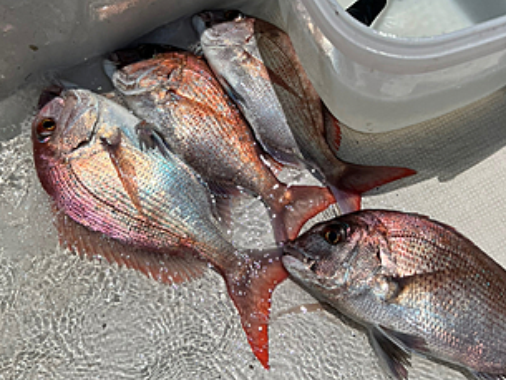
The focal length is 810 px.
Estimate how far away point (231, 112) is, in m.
0.922
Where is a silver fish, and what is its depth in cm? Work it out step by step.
Position in the image: (284, 103)
Edges: (206, 12), (362, 193)
Size in pixels = √((362 - 206)² + (193 - 12)²) = 239 px
True size ≈ 27.0 cm
Depth = focal length · true size / size in pixels = 810 · 27.0 / 239 = 91.5 cm
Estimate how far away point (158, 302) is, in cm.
94.4
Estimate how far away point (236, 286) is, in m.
0.907
